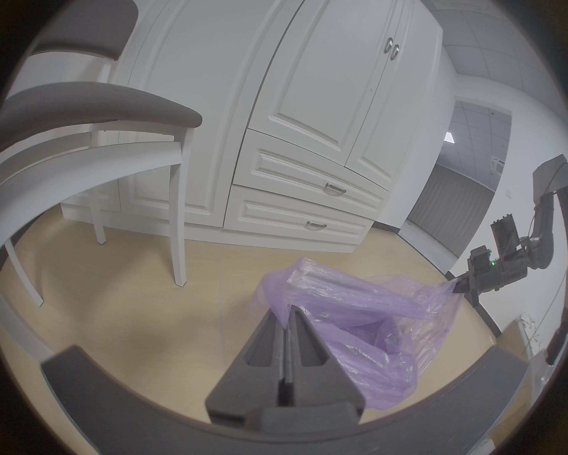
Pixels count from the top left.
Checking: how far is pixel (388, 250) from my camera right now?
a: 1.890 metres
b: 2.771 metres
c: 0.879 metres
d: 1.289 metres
d
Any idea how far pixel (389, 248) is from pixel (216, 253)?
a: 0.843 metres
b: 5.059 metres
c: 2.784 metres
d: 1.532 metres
d
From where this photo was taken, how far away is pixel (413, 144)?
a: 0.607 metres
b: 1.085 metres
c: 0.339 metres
a
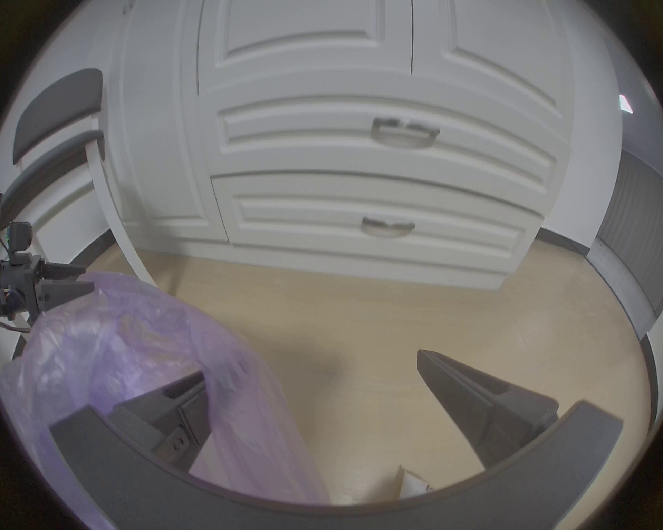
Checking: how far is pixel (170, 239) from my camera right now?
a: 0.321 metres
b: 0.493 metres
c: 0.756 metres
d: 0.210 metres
b
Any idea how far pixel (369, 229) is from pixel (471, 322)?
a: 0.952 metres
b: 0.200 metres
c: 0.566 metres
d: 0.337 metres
d
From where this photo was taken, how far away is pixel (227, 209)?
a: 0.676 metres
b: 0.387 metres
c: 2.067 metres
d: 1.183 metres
b
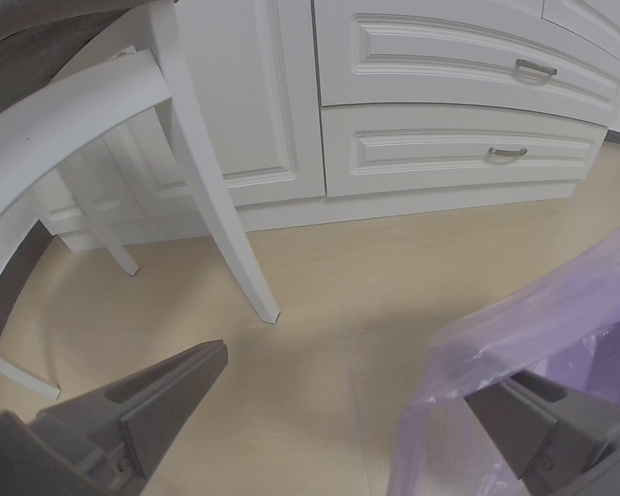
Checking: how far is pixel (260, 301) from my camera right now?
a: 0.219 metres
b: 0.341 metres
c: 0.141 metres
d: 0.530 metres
b
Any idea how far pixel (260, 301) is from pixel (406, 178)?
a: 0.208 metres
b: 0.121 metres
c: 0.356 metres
c
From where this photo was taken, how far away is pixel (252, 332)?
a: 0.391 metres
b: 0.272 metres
a
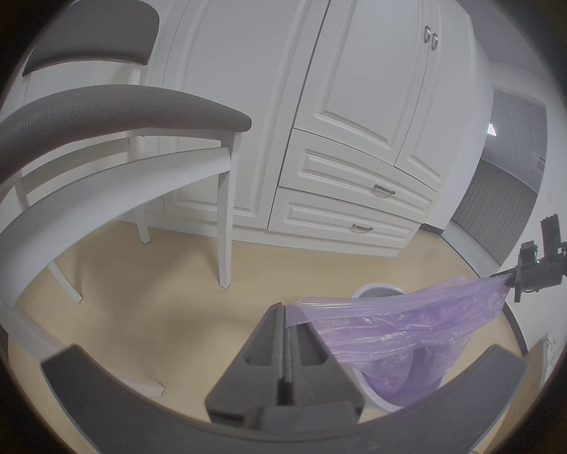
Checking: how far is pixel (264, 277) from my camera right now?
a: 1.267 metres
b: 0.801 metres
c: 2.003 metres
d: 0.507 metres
d
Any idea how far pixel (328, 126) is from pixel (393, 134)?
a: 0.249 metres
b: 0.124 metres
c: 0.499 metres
a
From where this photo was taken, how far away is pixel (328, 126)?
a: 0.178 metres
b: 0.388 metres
b
